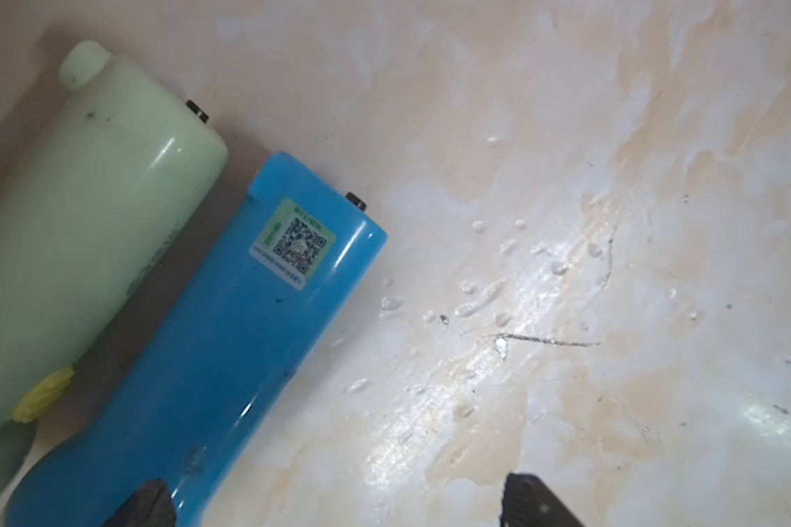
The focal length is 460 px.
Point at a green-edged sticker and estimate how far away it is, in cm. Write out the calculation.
Location: (294, 242)
Endpoints: (273, 272), (311, 216)
Apparent size = √((311 - 273)² + (272 - 216)²) = 68 px
True size ≈ 1.5 cm
Depth = focal length · true size / apparent size = 460 · 1.5 / 68 = 10.1 cm
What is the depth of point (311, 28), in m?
0.129
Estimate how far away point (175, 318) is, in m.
0.108
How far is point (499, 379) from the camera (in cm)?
15.1
